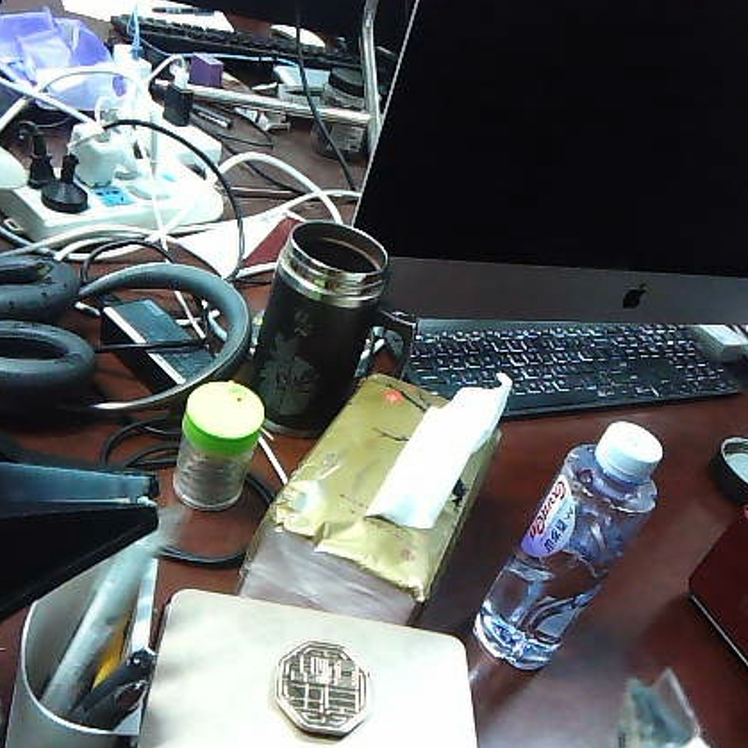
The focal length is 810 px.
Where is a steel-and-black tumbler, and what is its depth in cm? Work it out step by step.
Pixel: (320, 316)
Edges: (284, 431), (346, 226)
Span in pixels = √((346 − 284)² + (431 − 226)²) = 214 px
True span ≈ 17.0 cm
Distance from the camera = focal length × true span ÷ span in pixels = 810 × 17.0 ÷ 214 = 64.3 cm
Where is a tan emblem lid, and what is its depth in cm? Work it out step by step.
Pixel: (313, 693)
Edges: (314, 737), (329, 643)
Span in pixels = √((329 − 314)² + (737 − 643)²) = 95 px
True span ≈ 4.4 cm
Distance from the camera = focal length × true span ÷ span in pixels = 810 × 4.4 ÷ 95 = 37.5 cm
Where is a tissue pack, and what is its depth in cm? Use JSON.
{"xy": [366, 488], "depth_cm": 49.1}
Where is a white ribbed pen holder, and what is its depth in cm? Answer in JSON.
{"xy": [47, 731], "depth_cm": 33.1}
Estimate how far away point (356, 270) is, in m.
0.615
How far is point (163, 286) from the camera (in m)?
0.704
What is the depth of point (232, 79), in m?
1.205
